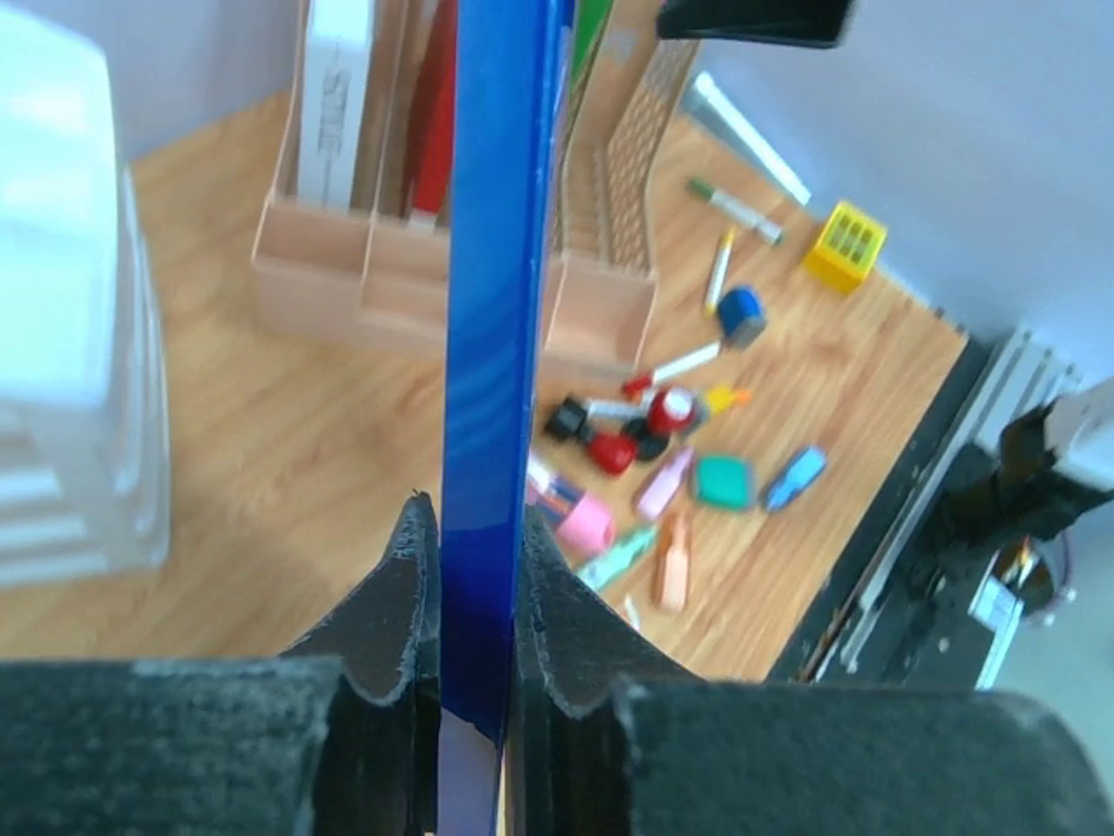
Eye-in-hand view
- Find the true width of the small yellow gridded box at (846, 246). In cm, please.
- Somewhere near 6.8 cm.
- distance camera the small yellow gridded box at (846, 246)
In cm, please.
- The camera is 82.0 cm from the small yellow gridded box at (846, 246).
